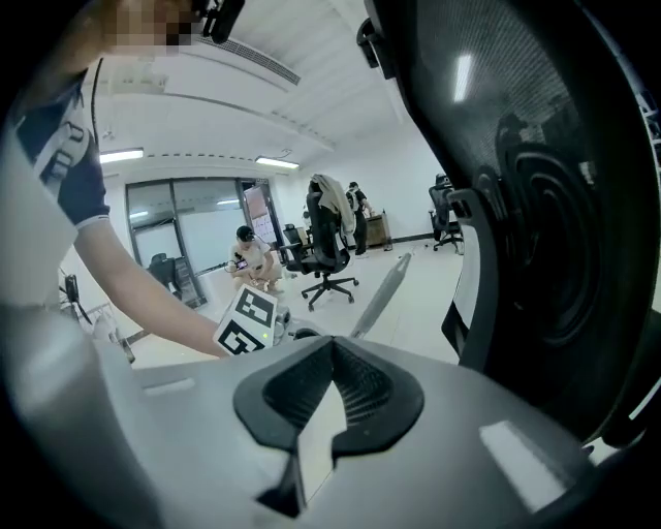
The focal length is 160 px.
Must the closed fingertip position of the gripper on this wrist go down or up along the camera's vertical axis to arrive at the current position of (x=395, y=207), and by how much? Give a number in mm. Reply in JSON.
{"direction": "up", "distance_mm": 1280}

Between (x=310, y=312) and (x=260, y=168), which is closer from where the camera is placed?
(x=310, y=312)

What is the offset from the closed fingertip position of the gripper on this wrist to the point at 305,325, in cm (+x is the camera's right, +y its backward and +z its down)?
(-4.5, -15.7, 6.0)

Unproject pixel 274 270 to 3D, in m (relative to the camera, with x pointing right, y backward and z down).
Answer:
(-0.771, -1.917, 0.100)

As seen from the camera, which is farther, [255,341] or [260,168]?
[260,168]

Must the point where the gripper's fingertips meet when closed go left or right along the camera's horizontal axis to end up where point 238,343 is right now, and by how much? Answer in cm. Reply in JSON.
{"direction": "left", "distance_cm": 11.3}

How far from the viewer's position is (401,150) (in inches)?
107.95

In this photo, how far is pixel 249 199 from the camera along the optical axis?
385.3 cm

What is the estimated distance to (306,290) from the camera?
168.7 cm

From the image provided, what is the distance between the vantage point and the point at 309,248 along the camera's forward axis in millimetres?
4061

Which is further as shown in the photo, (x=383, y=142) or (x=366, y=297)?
(x=383, y=142)

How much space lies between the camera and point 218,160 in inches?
98.46

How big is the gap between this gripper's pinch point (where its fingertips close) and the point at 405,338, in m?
0.902

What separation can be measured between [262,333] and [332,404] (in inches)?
29.43

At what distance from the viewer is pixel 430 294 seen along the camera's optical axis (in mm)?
1144

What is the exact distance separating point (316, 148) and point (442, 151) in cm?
409.1

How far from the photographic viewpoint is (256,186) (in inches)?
150.11

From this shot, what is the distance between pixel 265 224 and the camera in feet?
13.732

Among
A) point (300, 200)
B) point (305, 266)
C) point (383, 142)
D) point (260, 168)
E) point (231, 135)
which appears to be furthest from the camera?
point (300, 200)

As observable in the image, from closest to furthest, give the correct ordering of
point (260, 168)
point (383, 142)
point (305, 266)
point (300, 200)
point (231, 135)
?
point (305, 266), point (231, 135), point (383, 142), point (260, 168), point (300, 200)

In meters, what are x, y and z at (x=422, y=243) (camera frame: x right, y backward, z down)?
(1.745, -2.823, -0.376)

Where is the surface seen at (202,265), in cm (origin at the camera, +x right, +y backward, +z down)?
(-264.6, -259.0, 5.3)

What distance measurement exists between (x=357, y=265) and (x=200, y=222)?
3268 mm

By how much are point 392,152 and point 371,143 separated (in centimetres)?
55.8

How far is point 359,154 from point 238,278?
355.2 cm

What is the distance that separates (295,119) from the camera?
2.177 m

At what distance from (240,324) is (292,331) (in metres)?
0.100
